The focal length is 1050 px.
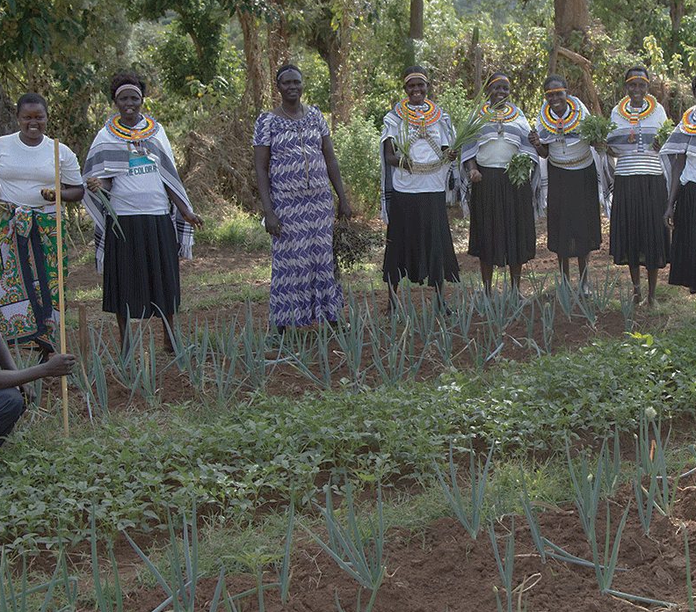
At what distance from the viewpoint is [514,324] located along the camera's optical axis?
22.1 ft

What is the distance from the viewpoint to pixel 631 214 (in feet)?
25.0

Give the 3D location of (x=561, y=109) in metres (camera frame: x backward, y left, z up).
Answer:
(-7.55, -1.52, 1.40)

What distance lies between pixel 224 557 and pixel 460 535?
0.85 m

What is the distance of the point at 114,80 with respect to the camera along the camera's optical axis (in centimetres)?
612

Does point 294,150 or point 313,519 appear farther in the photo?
point 294,150

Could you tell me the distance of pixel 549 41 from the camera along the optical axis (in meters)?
15.4

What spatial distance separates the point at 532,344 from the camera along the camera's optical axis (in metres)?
6.05

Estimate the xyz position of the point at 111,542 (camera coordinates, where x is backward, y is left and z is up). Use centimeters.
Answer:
(-340, 78, -77)

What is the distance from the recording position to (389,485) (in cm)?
444

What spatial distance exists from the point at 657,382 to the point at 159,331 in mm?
3283

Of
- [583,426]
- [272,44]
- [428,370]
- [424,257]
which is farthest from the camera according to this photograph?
[272,44]

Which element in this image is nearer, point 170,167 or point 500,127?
point 170,167

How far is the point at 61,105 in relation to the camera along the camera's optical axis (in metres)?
11.8

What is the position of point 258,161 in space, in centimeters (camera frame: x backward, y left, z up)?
(-647, 55, 89)

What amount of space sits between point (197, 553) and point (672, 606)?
1.47 metres

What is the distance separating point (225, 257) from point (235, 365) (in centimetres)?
552

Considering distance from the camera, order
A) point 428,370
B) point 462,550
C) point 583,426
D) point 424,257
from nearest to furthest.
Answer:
point 462,550 → point 583,426 → point 428,370 → point 424,257

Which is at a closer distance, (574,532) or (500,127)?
(574,532)

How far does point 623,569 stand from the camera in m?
3.51

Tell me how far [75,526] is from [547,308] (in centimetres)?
349

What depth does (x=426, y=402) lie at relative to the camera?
4944 millimetres

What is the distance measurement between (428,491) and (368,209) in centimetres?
910
